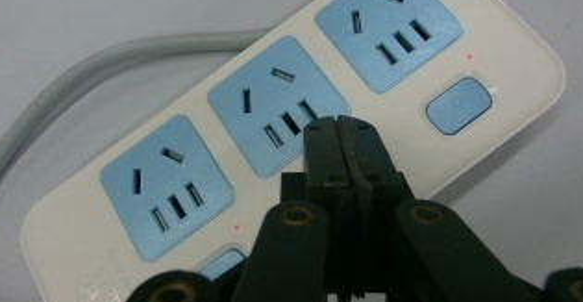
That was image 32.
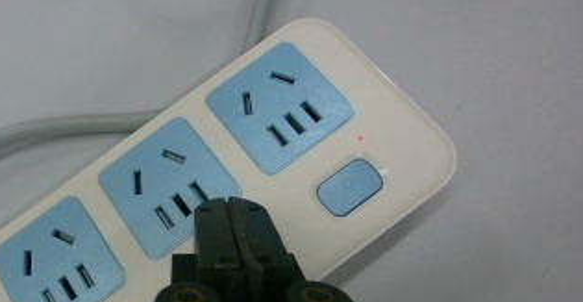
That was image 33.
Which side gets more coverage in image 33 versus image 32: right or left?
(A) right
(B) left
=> A
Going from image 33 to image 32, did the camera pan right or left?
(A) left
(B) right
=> A
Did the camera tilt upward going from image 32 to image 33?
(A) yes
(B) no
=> A
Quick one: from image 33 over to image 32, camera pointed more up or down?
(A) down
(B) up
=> A
